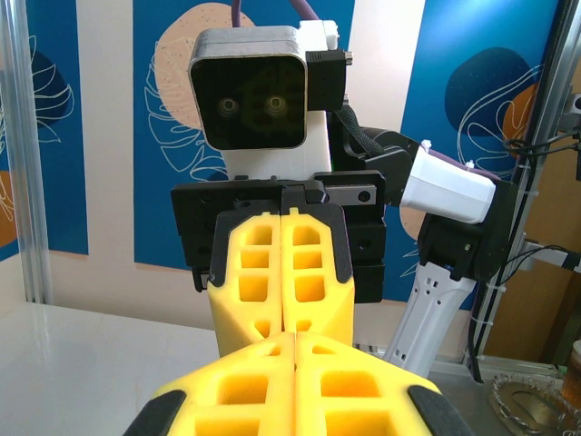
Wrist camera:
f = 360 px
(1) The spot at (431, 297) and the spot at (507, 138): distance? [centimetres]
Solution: 42.0 centimetres.
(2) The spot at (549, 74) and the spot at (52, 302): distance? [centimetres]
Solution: 117.8 centimetres.
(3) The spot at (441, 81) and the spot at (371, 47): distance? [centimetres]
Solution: 14.6 centimetres.
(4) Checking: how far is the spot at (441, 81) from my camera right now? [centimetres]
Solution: 66.5 centimetres.
